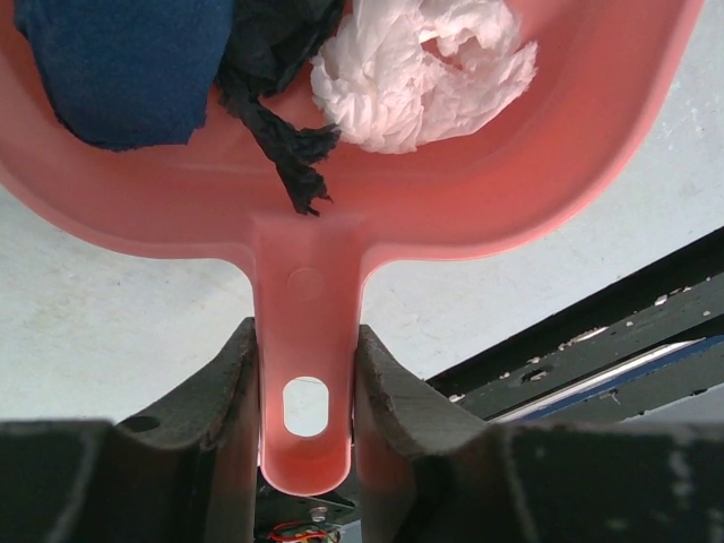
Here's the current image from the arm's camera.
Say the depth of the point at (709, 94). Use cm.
Roughly 16 cm.
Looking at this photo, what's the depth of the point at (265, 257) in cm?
Roughly 12 cm.
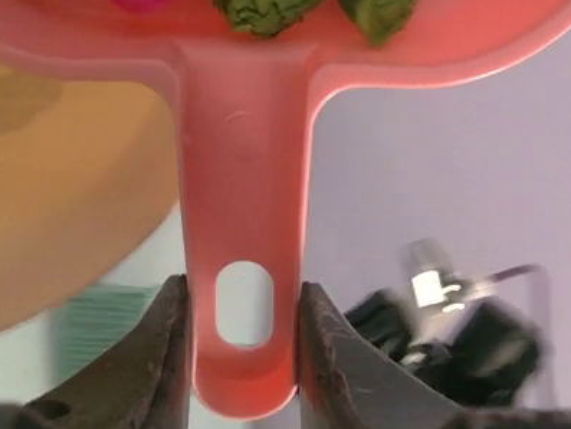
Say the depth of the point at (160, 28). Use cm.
Roughly 13 cm.
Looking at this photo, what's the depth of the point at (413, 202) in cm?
Roughly 86 cm.
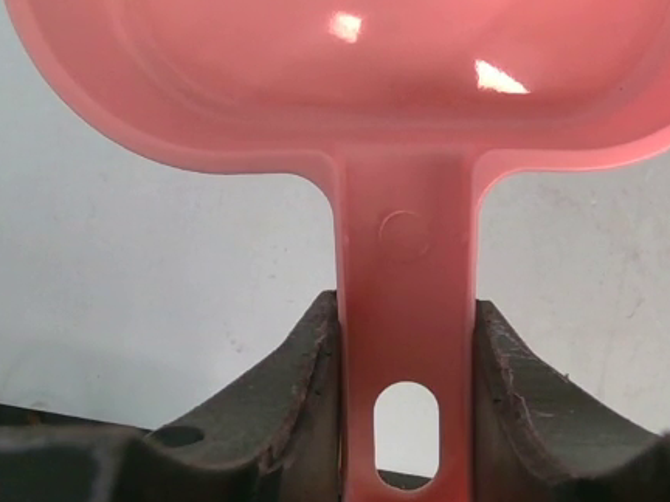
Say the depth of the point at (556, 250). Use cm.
Roughly 37 cm.
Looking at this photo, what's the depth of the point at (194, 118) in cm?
Roughly 14 cm.
